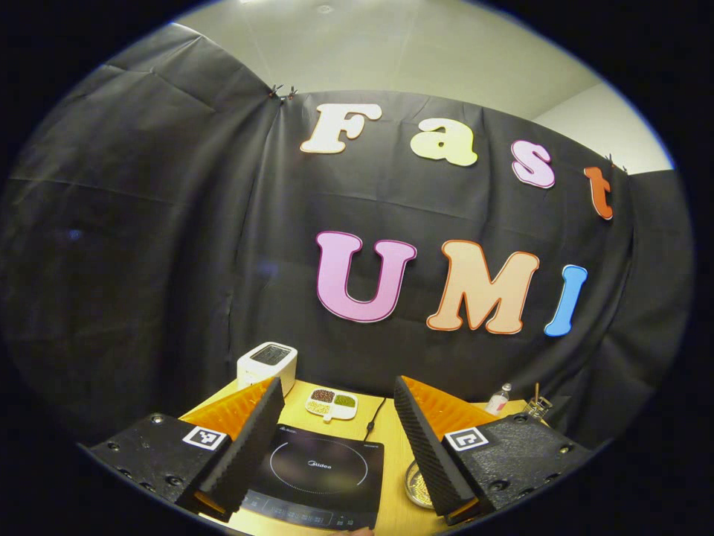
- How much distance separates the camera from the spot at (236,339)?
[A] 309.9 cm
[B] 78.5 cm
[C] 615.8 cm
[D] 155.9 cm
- B
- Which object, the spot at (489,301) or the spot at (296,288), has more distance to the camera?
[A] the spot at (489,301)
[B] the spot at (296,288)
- B
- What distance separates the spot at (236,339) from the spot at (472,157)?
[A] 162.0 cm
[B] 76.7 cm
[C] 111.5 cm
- C
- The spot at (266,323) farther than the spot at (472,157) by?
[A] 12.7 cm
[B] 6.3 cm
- A
